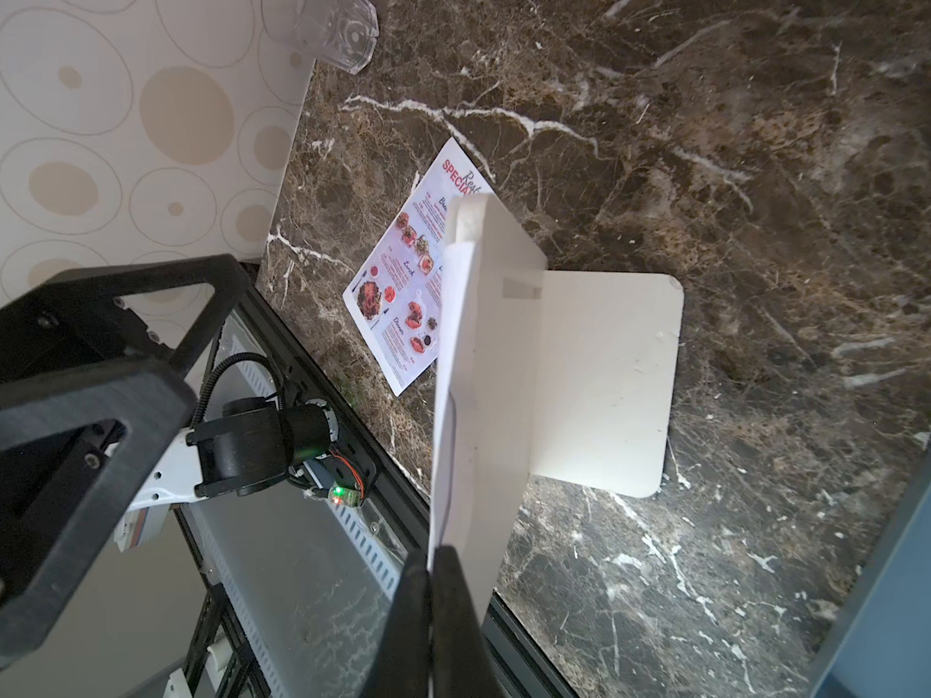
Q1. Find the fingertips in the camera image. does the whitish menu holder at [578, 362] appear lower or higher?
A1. In the camera image, the whitish menu holder at [578, 362] appears higher than the fingertips.

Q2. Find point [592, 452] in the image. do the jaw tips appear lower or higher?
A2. In the image, the jaw tips appear lower than point [592, 452].

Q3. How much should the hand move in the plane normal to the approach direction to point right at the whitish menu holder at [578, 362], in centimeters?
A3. It's 10.9 cm right and 5.4 cm down in the gripper's frame.

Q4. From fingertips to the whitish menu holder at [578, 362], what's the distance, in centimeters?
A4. The gap is 23.2 cm.

